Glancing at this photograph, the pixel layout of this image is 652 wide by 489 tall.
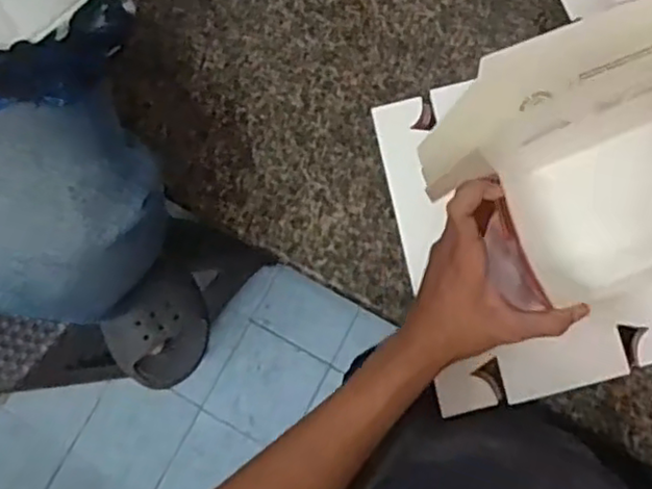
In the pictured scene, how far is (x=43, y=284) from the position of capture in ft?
1.569

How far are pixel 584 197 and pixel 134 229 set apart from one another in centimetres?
34.6

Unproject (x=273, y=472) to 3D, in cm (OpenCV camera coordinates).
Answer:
(-2.9, 14.5, 49.0)

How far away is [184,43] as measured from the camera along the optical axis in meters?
0.700

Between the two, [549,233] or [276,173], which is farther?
[276,173]

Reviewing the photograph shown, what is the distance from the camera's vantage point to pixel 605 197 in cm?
51.3

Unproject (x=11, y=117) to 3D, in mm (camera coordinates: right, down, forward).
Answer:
(-204, -89, 473)

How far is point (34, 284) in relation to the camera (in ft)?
1.565

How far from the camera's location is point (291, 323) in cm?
153.1

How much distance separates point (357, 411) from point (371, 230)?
7.57 inches

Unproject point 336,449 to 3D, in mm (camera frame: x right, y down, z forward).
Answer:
(13, 137, 504)

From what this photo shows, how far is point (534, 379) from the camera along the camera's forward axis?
58.7cm

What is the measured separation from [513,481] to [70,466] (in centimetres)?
128.2

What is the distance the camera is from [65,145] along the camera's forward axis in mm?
483

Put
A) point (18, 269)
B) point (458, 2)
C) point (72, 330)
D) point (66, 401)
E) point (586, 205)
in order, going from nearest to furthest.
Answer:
point (18, 269)
point (586, 205)
point (458, 2)
point (72, 330)
point (66, 401)

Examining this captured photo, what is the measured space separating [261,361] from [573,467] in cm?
105.6

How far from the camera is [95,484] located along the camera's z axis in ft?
5.190

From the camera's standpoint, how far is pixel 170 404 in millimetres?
1572

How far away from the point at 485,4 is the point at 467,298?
32.0 centimetres

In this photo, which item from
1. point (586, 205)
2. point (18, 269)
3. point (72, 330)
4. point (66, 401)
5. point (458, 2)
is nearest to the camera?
point (18, 269)

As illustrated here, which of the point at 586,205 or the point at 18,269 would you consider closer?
the point at 18,269

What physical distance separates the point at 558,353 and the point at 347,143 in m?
0.279

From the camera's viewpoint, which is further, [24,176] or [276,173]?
[276,173]
